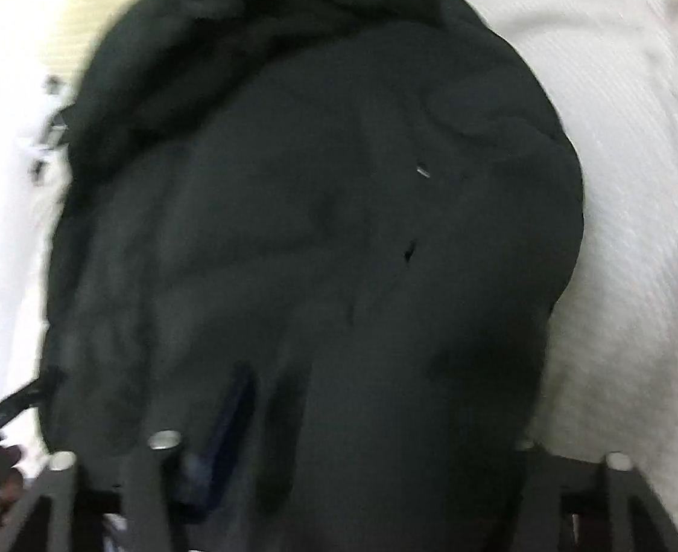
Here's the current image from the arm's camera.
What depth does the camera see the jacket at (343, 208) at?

Maybe 0.161 m.

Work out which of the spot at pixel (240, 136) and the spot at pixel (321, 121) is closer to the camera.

Pretty sure it's the spot at pixel (321, 121).

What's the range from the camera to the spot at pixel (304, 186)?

Maybe 0.178 m.

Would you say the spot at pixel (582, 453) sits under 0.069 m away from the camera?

Nope

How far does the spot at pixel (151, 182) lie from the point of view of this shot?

Approximately 0.296 m.

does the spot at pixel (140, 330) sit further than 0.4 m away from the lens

Nope

